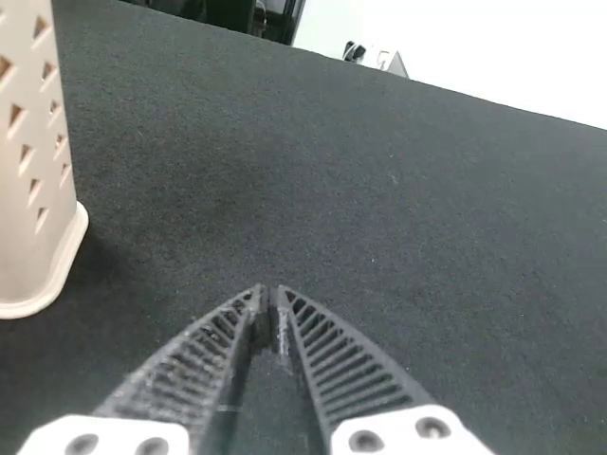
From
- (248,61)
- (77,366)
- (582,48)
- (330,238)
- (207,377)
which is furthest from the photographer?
(582,48)

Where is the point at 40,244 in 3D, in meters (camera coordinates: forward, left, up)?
(0.191, 0.114, -0.009)

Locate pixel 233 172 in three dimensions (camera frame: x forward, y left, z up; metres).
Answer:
(0.288, 0.044, 0.034)

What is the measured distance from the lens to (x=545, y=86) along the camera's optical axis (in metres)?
1.190

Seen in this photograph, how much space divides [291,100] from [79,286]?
229mm

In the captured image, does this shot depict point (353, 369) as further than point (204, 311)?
No

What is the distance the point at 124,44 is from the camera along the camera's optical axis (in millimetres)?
348

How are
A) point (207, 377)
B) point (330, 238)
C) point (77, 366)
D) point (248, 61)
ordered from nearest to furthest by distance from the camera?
point (207, 377) → point (77, 366) → point (330, 238) → point (248, 61)

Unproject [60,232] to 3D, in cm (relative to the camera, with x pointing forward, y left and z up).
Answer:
(21.3, 11.7, -0.5)

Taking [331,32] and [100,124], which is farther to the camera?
[331,32]

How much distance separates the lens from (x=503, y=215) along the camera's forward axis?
33.6 centimetres

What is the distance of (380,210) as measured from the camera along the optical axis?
0.299 metres

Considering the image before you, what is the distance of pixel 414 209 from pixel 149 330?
197mm

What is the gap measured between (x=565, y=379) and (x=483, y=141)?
229 millimetres

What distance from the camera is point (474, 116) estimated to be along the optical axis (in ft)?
1.420

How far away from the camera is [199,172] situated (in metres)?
0.280

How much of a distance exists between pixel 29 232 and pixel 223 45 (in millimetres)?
271

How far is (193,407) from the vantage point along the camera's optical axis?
88 mm

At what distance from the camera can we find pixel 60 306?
0.666 feet

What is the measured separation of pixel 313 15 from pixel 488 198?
1.193m

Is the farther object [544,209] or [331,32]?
[331,32]

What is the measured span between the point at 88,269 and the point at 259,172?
125 mm

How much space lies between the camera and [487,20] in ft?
3.765
